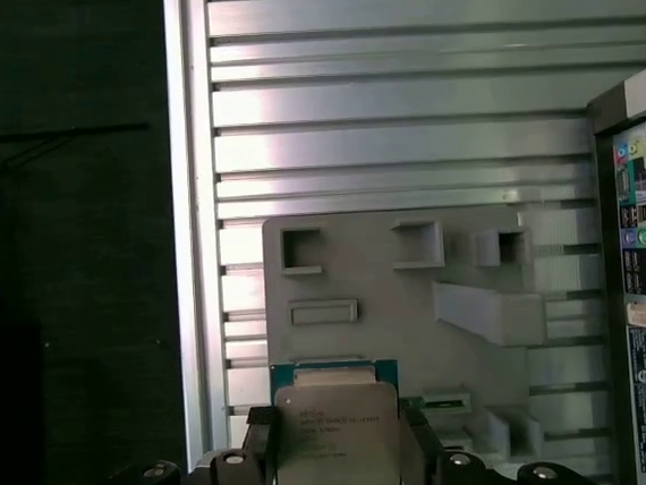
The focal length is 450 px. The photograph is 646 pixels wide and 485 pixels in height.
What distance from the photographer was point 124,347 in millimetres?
1189

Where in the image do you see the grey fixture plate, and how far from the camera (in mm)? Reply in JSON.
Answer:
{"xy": [402, 295], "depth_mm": 381}

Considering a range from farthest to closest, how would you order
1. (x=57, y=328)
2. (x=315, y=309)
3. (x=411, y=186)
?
(x=57, y=328), (x=411, y=186), (x=315, y=309)

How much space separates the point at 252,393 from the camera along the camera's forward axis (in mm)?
378

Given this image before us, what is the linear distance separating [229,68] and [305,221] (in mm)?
150

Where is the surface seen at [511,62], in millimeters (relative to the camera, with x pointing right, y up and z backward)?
(165, 158, -399)

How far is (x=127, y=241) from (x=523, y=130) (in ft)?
3.536

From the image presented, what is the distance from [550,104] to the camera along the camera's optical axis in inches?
15.70

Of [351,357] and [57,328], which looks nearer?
[351,357]

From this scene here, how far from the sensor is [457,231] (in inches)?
15.19

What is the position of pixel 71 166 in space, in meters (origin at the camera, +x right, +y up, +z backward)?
(-0.691, 0.211, -1.212)

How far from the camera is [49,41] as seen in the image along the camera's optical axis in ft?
4.042

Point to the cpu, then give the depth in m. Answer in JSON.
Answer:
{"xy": [337, 431], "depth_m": 0.153}

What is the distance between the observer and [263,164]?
0.388 meters

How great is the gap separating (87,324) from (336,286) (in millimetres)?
1054

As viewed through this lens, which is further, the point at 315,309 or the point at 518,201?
the point at 518,201

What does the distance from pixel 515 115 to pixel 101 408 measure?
4.028 ft

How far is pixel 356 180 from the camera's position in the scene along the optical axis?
0.391 meters

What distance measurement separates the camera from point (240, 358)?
1.256 ft
